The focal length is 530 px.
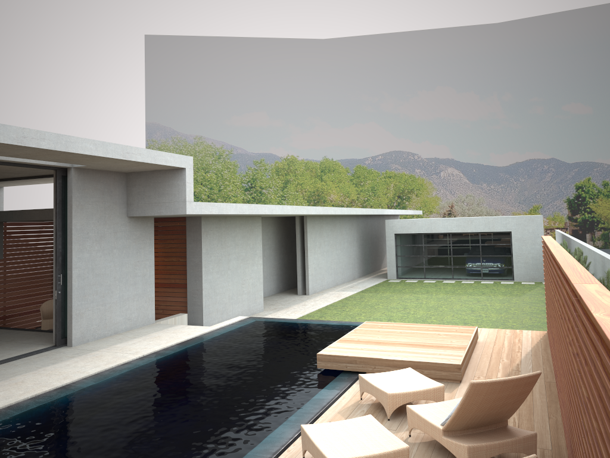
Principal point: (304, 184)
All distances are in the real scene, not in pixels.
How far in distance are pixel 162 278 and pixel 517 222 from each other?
50.9 ft

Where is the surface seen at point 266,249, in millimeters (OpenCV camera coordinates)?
(-1457, 2456, 19969)

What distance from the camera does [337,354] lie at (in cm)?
748

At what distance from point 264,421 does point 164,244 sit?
9216 millimetres

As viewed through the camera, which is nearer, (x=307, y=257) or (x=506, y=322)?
(x=506, y=322)

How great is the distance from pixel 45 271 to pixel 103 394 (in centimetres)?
979

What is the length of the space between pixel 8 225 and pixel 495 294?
15711 mm

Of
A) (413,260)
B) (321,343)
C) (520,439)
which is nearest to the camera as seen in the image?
(520,439)

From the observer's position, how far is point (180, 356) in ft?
28.2

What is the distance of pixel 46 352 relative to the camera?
30.0ft

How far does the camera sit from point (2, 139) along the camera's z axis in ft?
22.4

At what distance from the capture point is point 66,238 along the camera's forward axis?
32.2ft

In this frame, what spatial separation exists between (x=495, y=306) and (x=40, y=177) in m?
13.1

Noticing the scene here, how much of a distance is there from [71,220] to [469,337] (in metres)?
7.25

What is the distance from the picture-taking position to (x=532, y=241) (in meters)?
22.4

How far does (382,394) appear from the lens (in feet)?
18.7

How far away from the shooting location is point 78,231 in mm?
9810

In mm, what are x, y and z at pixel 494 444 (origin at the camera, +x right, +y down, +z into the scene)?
(1560, 2141, 4342)

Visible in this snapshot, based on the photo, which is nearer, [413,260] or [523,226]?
[523,226]

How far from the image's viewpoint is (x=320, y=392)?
6604 millimetres

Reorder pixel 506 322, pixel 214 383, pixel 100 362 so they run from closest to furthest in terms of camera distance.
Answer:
pixel 214 383 < pixel 100 362 < pixel 506 322

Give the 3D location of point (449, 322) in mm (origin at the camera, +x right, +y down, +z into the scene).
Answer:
(3799, 3614, 13845)

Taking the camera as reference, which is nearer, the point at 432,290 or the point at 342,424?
the point at 342,424
